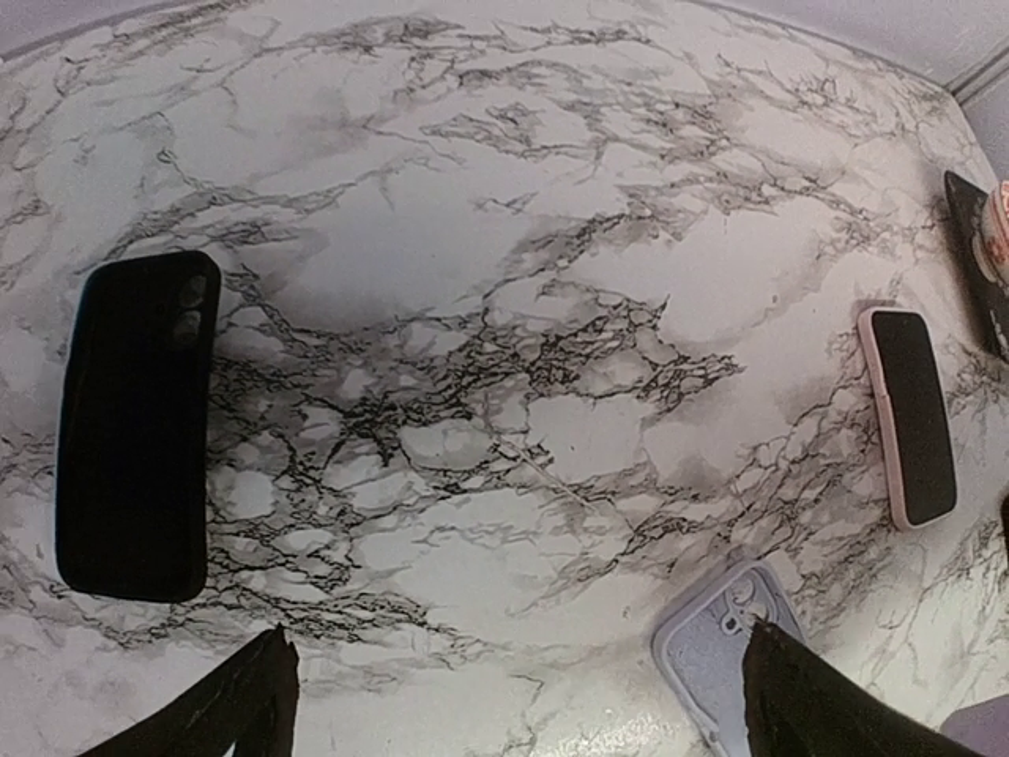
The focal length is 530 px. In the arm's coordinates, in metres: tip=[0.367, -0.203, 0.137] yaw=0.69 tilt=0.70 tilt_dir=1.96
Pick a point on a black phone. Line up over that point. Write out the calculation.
Black phone: at (131, 456)
Where the gripper would land: (449, 582)
Error right in the picture ≈ -0.138 m
Error up in the picture ≈ 0.048 m
Picture right, in the arm's axes = (cos(yaw), sin(yaw)) = (cos(0.69), sin(0.69)) = (0.771, 0.637)
Picture up, in the arm's axes = (-sin(yaw), cos(yaw)) = (-0.637, 0.771)
Move = error right · picture right + error up · picture up = -0.138 · (0.771, 0.637) + 0.048 · (-0.637, 0.771) = (-0.137, -0.051) m
Goal = tip + move = (0.367, -0.203) + (-0.137, -0.051) = (0.230, -0.254) m
Length of the move = √((-0.137)² + (-0.051)²) = 0.146 m
Lined up already (within 0.02 m)? 0.146 ≥ 0.02, so no
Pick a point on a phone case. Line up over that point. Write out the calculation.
Phone case: at (699, 645)
Where the gripper would land: (449, 582)
Error right in the picture ≈ 0.121 m
Error up in the picture ≈ -0.042 m
Picture right, in the arm's axes = (cos(yaw), sin(yaw)) = (cos(0.69), sin(0.69)) = (0.771, 0.637)
Picture up, in the arm's axes = (-sin(yaw), cos(yaw)) = (-0.637, 0.771)
Move = error right · picture right + error up · picture up = 0.121 · (0.771, 0.637) + (-0.042) · (-0.637, 0.771) = (0.120, 0.045) m
Goal = tip + move = (0.367, -0.203) + (0.120, 0.045) = (0.487, -0.158) m
Length of the move = √(0.120² + 0.045²) = 0.128 m
Lined up already (within 0.02 m)? 0.128 ≥ 0.02, so no
